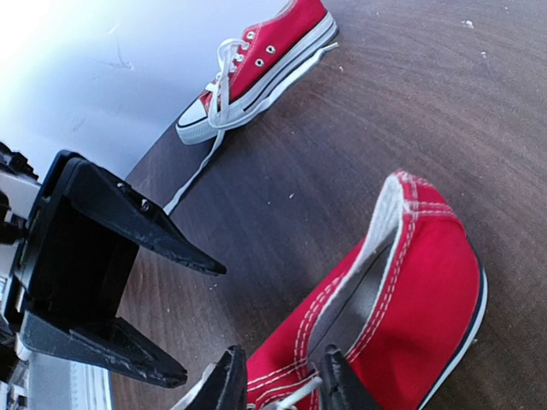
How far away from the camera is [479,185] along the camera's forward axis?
137 mm

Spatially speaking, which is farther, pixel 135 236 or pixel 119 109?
pixel 119 109

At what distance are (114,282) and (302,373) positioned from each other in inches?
4.60

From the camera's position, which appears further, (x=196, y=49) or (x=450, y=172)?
(x=196, y=49)

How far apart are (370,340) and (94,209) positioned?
0.125 m

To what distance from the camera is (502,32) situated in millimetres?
168

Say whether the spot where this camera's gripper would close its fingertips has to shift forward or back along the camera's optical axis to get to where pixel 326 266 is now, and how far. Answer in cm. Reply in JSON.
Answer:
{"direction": "forward", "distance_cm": 8.3}

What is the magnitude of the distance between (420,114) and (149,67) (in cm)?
49.6

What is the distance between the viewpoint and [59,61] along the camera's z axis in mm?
398

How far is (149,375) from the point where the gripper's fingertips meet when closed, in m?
0.054

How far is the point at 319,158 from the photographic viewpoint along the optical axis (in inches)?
8.92

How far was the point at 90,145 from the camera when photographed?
516 mm

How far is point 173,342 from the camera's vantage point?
0.220 metres

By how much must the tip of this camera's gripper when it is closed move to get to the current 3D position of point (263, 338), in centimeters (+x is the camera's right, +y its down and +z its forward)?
(-1.1, 3.3, 8.2)

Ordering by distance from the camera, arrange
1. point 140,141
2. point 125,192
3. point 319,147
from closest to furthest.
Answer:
1. point 125,192
2. point 319,147
3. point 140,141

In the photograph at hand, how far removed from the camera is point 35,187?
13.9 centimetres

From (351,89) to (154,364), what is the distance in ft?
0.833

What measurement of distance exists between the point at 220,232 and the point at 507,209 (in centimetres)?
22.0

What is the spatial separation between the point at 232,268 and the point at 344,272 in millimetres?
140

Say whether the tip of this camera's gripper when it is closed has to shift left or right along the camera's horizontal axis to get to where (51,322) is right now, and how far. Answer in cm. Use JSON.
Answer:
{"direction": "left", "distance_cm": 10.1}

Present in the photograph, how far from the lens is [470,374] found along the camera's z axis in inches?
3.79

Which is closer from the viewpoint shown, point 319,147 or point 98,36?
point 319,147

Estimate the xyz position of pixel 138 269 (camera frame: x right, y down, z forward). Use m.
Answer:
(-0.167, 0.080, 0.316)

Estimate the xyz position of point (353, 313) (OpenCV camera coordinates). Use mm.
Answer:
(29, 43, 105)

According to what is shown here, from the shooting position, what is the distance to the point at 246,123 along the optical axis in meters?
0.327

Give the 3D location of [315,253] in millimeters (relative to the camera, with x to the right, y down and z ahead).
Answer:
(24, 32, 184)

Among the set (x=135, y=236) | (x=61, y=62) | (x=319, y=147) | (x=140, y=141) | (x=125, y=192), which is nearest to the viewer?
(x=135, y=236)
